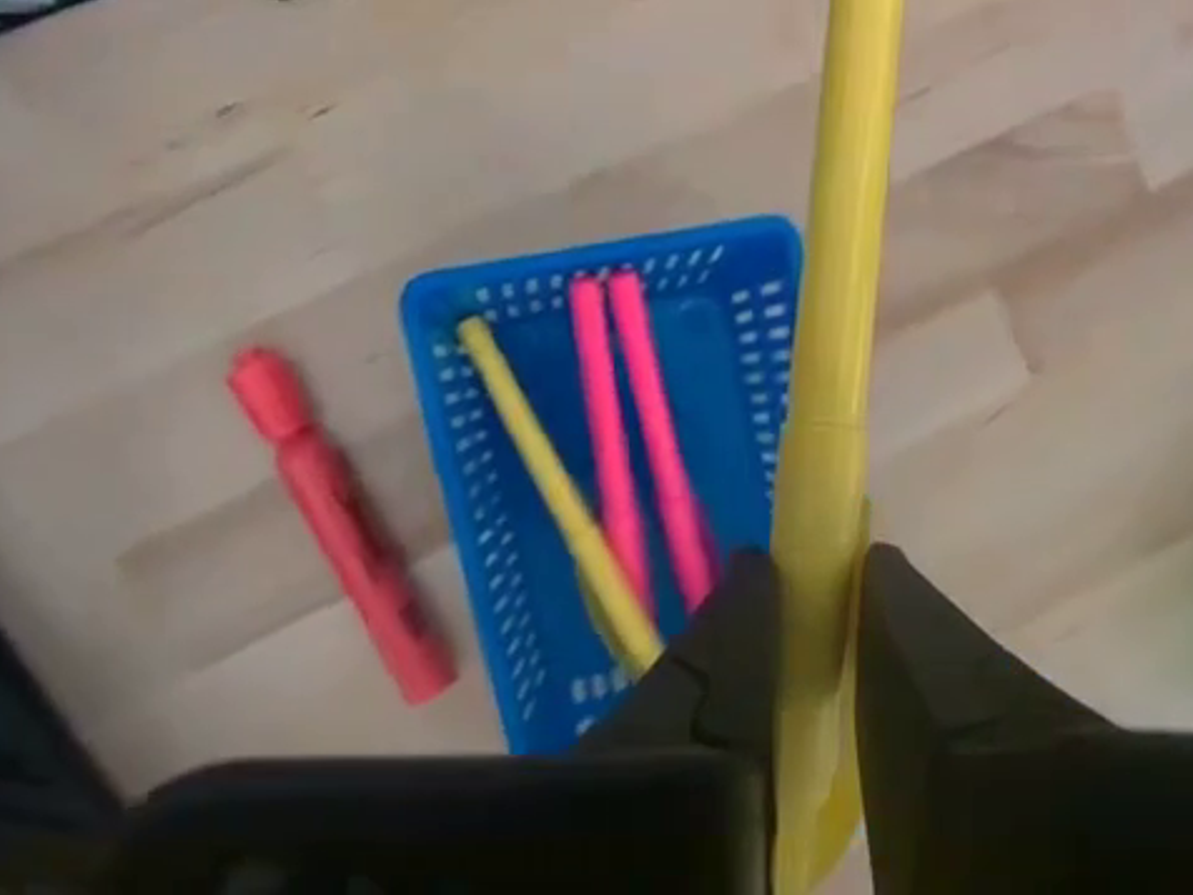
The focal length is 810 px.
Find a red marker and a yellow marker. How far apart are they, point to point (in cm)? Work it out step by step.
Red marker: at (339, 535), depth ~ 25.2 cm
Yellow marker: at (833, 392), depth ~ 9.6 cm
Offset in the image plane ~ 13.7 cm
Depth offset = 25.2 - 9.6 = 15.6 cm
Straight-line distance = sqrt(offset in the image plane**2 + depth offset**2) = sqrt(13.7**2 + 15.6**2) = 20.8 cm
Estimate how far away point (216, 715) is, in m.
0.264
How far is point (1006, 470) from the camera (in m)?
0.321
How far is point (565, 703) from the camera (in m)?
0.273
